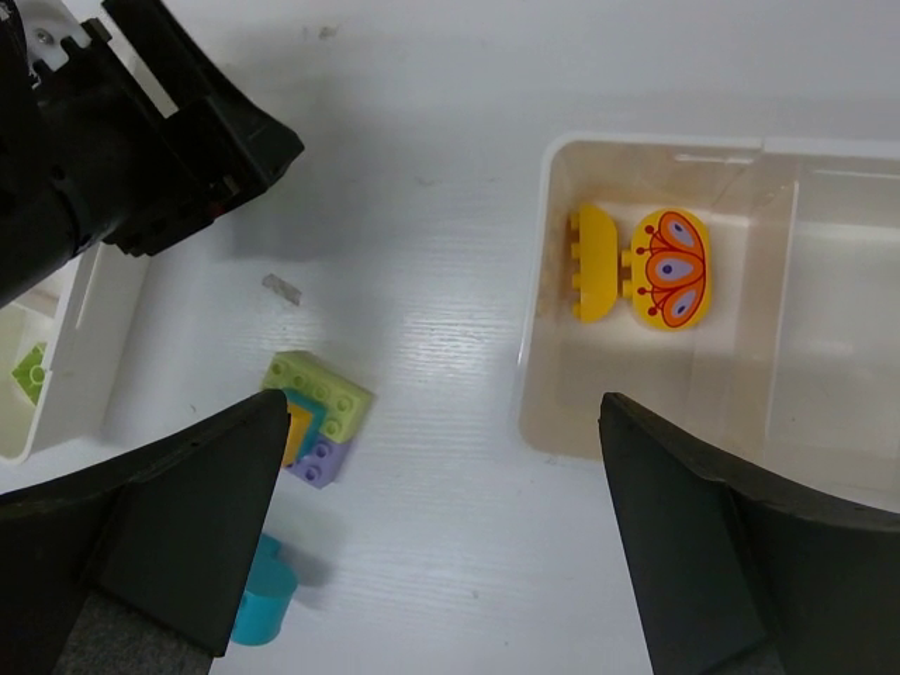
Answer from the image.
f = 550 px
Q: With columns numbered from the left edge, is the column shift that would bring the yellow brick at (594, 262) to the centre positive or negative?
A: Negative.
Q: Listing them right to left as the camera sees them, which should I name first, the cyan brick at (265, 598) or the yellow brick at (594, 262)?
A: The yellow brick.
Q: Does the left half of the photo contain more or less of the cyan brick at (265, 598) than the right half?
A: More.
